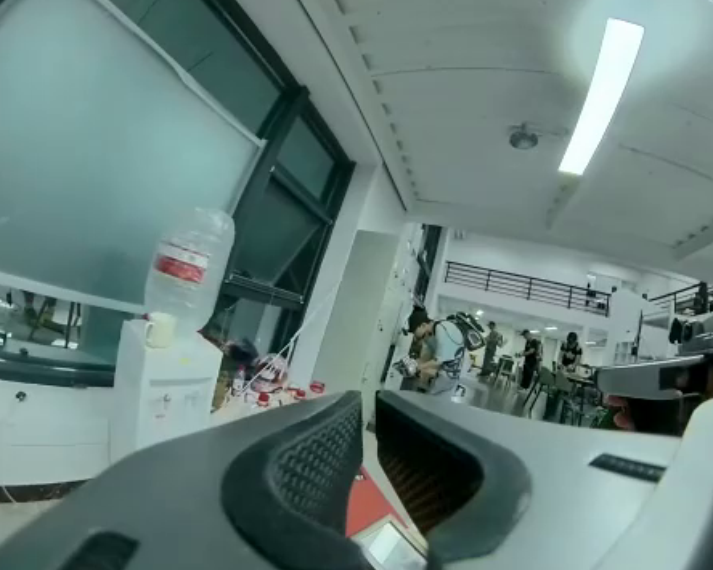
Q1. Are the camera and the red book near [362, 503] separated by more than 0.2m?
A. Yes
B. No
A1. A.

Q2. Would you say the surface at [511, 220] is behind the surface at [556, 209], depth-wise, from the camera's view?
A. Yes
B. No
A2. A.

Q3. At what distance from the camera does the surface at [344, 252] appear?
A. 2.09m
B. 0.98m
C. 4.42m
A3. A.

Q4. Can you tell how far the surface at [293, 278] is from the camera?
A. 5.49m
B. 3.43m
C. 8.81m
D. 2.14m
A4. D.

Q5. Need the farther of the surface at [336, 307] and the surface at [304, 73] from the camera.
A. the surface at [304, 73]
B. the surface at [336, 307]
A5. B.

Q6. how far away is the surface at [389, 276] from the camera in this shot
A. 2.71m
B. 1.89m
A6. B.

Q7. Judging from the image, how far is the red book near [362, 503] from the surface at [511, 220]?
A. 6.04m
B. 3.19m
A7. B.

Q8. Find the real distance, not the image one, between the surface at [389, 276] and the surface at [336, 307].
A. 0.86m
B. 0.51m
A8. B.

